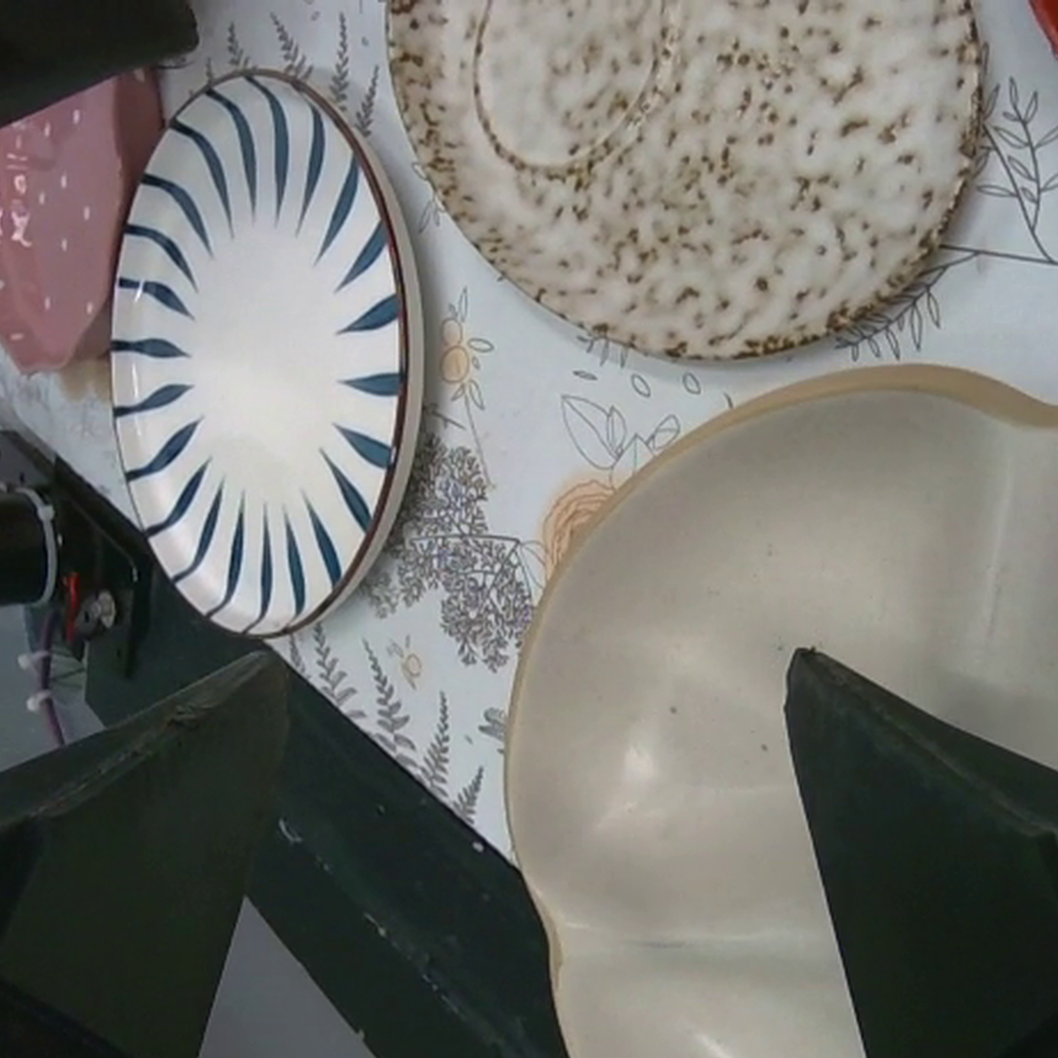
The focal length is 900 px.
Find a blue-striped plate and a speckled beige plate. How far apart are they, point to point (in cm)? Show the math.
Blue-striped plate: pixel (264, 349), depth ≈ 33.6 cm
Speckled beige plate: pixel (708, 177), depth ≈ 20.9 cm
Offset across the image ≈ 14.3 cm
Depth offset = 33.6 - 20.9 = 12.7 cm
Straight-line distance = √(offset across the image² + depth offset²) = √(14.3² + 12.7²) = 19.1 cm
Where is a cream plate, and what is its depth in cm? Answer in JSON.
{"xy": [1049, 573], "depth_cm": 14.5}
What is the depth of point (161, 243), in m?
0.373
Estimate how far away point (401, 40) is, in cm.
25.4
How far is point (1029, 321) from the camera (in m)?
0.173
